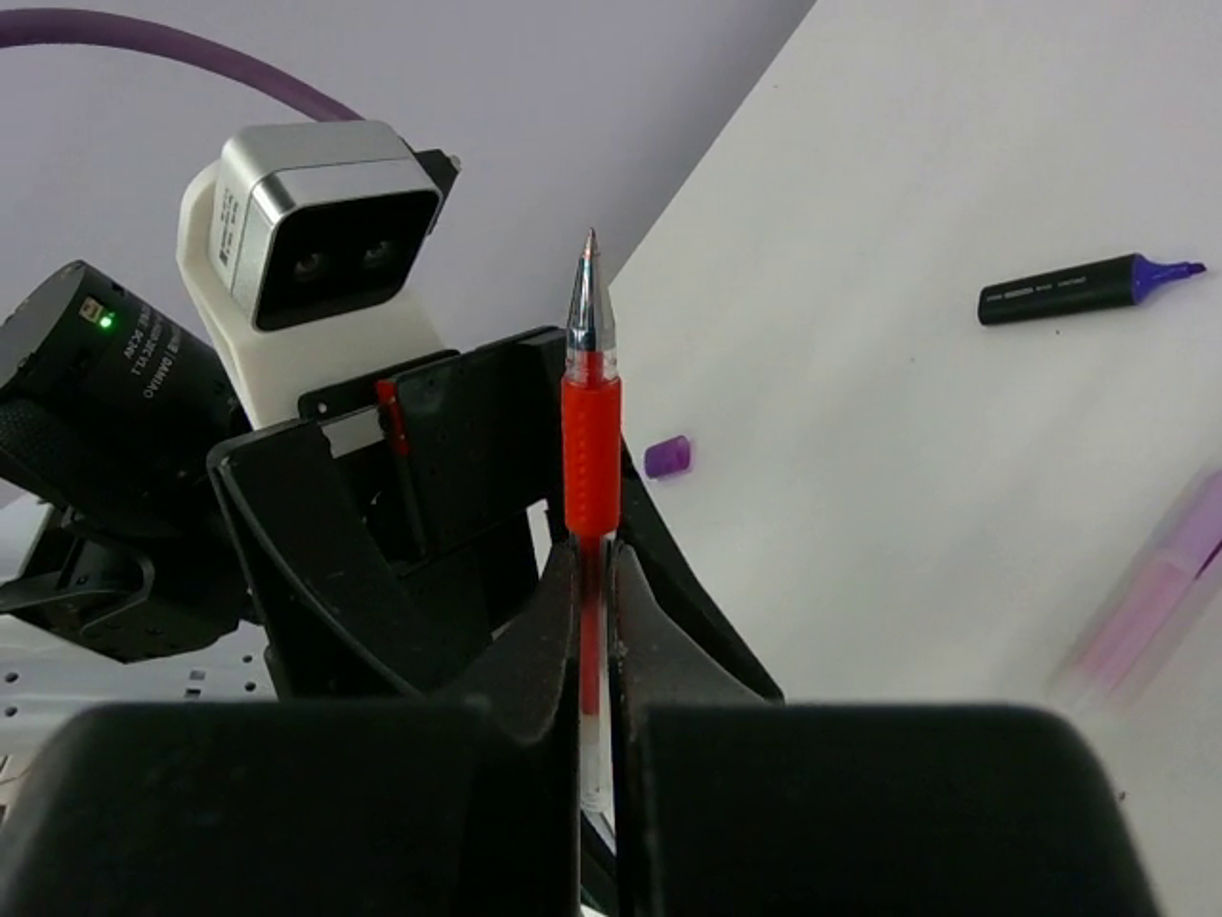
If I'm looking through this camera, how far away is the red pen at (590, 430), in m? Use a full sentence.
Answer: The depth of the red pen at (590, 430) is 0.128 m.
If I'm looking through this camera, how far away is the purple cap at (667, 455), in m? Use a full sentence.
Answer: The depth of the purple cap at (667, 455) is 0.527 m.
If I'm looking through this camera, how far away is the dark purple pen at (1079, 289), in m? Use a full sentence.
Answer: The depth of the dark purple pen at (1079, 289) is 0.369 m.
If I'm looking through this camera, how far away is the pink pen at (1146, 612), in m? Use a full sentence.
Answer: The depth of the pink pen at (1146, 612) is 0.305 m.
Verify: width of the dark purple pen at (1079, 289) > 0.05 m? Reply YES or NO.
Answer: NO
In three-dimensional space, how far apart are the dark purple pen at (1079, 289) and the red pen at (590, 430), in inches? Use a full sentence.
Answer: The direct distance between the dark purple pen at (1079, 289) and the red pen at (590, 430) works out to 13.7 in.
